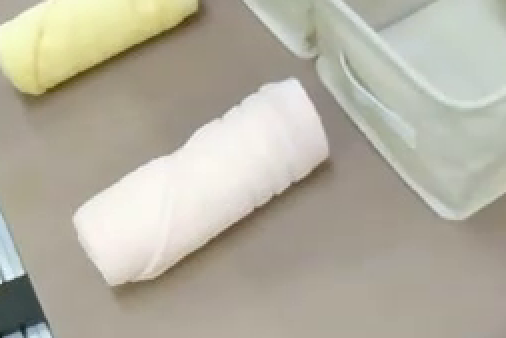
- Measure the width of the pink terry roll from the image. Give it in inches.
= 2.9
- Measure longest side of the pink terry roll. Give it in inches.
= 8.4
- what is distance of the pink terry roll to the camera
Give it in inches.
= 22.2
